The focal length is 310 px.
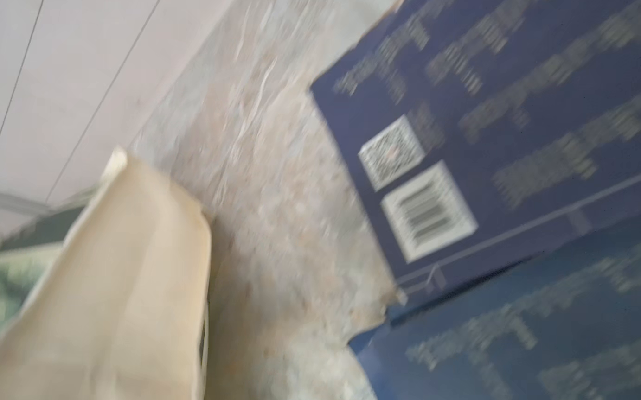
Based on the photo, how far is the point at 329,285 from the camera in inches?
10.06

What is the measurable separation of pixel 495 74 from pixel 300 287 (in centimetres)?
18.8

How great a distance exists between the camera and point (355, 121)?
0.207 metres

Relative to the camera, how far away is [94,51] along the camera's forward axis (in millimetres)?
456

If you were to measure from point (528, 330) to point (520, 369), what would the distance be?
0.051 feet

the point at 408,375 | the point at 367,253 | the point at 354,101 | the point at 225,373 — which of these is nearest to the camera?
the point at 408,375

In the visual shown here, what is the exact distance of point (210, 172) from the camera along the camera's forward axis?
1.319 feet

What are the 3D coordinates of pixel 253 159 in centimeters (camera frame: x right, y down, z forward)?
(-7.9, -4.2, 35.3)

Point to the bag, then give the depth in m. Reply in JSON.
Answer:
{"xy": [127, 286], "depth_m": 0.201}

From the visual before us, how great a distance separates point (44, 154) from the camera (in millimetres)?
548

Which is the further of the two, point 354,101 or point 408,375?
point 354,101

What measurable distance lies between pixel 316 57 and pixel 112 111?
0.425 m

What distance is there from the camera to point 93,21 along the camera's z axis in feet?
1.408

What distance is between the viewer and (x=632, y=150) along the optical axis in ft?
0.496

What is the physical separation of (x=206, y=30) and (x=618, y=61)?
1.617ft

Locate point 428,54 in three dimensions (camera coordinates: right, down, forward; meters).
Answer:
(0.056, -0.073, 0.195)

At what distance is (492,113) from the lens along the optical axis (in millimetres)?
175

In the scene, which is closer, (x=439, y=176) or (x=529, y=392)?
(x=529, y=392)
